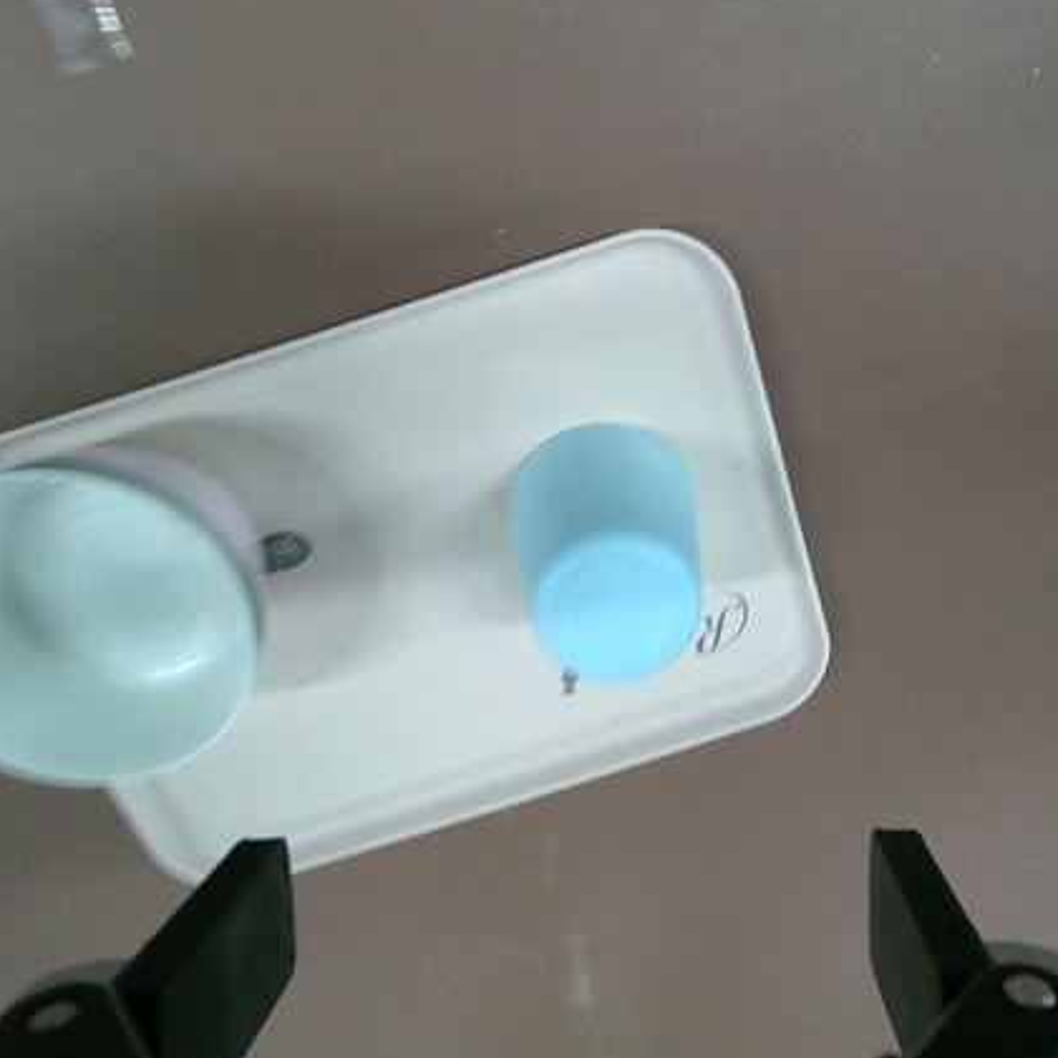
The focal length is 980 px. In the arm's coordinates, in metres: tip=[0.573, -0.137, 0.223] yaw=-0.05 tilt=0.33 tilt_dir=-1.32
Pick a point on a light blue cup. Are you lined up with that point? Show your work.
Light blue cup: pixel (603, 497)
Spot straight below the gripper: (555, 407)
Gap right in the picture ≈ 0.014 m
Gap up in the picture ≈ -0.012 m
Picture right, in the arm's axes = (cos(yaw), sin(yaw)) = (cos(-0.05), sin(-0.05)) = (0.999, -0.050)
Picture up, in the arm's axes = (-sin(yaw), cos(yaw)) = (0.050, 0.999)
Move = gap right · picture right + gap up · picture up = 0.014 · (0.999, -0.050) + (-0.012) · (0.050, 0.999) = (0.013, -0.013) m
New position = tip + move = (0.573, -0.137) + (0.013, -0.013) = (0.586, -0.150) m
Length of the move = √(0.013² + (-0.013)²) = 0.018 m
Lined up (within 0.02 m)? 0.018 < 0.02, so yes
